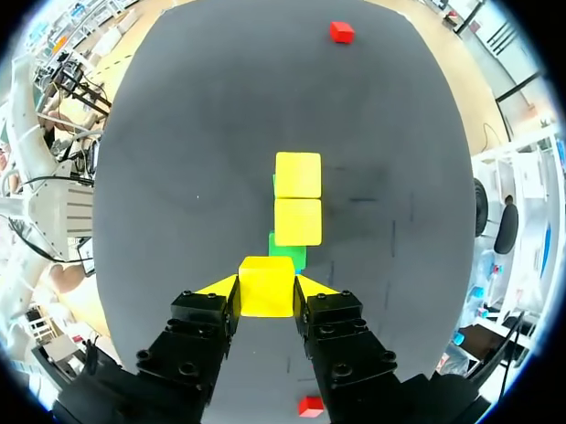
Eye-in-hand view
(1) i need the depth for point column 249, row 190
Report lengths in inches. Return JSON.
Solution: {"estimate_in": 8.4}
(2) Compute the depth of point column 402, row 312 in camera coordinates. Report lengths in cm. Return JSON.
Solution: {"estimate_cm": 20.9}
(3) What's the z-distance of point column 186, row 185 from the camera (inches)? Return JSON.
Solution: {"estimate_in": 8.4}
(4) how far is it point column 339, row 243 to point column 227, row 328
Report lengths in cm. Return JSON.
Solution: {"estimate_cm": 16.7}
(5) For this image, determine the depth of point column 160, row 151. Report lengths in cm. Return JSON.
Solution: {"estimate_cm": 21.3}
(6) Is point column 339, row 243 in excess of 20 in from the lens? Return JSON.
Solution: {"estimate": false}
